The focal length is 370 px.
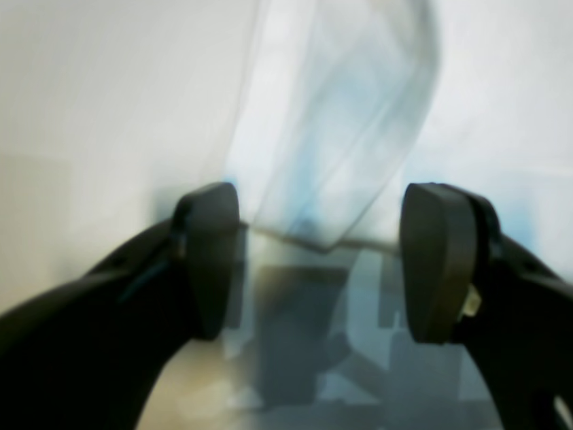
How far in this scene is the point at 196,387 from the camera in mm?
149

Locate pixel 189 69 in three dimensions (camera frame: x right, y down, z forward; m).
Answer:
(-0.035, -0.053, 0.143)

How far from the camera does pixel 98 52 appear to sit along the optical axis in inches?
5.51

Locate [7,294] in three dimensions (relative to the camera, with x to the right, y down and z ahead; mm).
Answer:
(-103, 30, 150)

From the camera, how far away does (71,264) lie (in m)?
0.149

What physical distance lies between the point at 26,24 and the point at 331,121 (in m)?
0.108

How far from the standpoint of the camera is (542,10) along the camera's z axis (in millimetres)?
135

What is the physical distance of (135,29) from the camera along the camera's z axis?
13.9 centimetres

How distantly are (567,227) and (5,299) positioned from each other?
0.220m

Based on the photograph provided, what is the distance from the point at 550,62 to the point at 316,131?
9.8 cm

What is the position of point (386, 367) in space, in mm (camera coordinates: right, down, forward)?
(42, 64, 148)

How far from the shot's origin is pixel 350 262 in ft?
0.471

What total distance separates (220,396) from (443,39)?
163 millimetres

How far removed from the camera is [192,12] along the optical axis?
0.456 ft

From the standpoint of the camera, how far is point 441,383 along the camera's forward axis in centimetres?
14.8

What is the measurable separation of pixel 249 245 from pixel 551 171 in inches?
4.94

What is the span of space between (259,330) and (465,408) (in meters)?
0.096

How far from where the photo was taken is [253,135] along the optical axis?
14.0cm
